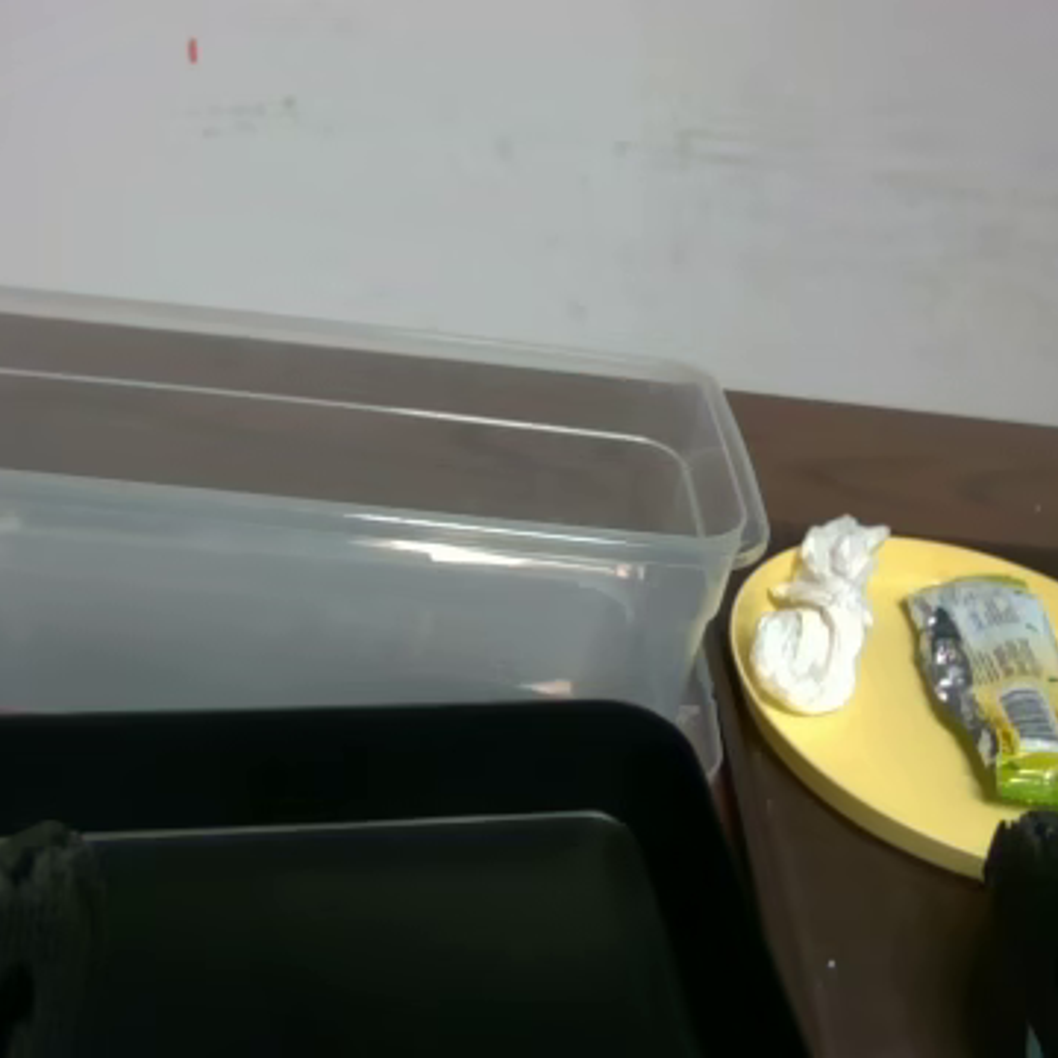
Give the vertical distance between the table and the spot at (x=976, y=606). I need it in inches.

Approx. 1.0 inches.

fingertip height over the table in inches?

Approx. 6.5 inches.

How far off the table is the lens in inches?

Approx. 9.7 inches.

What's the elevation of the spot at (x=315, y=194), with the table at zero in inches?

Approx. 3.8 inches.

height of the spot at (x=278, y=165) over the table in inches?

Approx. 4.3 inches.

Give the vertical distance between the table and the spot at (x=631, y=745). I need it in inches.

Approx. 1.2 inches.

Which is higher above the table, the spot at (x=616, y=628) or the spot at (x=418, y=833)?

The spot at (x=616, y=628).

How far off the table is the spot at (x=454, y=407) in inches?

Approx. 2.9 inches.

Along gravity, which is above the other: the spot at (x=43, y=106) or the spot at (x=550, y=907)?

The spot at (x=43, y=106).

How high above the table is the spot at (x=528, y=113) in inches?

Approx. 6.0 inches.

